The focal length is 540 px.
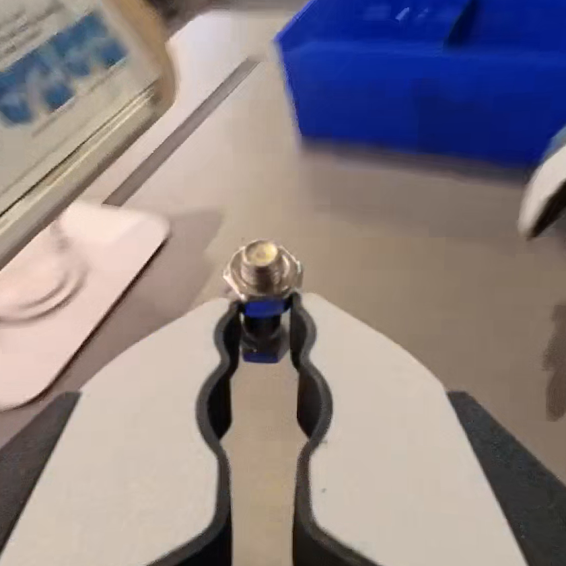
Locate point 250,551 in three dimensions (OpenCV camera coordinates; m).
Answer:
(-0.019, 0.157, 0.297)

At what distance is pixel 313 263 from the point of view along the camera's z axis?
46.6 cm

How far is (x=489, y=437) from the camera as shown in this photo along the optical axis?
0.084m

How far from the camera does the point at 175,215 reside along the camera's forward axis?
54.0cm

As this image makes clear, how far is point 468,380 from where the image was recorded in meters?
0.365

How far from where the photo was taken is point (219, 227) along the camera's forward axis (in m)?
0.518

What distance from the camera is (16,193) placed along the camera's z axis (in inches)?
13.56

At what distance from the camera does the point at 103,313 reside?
0.448m

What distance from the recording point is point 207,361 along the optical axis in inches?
3.98

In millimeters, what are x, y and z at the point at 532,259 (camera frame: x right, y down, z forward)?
(196, -14, 439)

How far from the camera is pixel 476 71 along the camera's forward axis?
1.562 ft
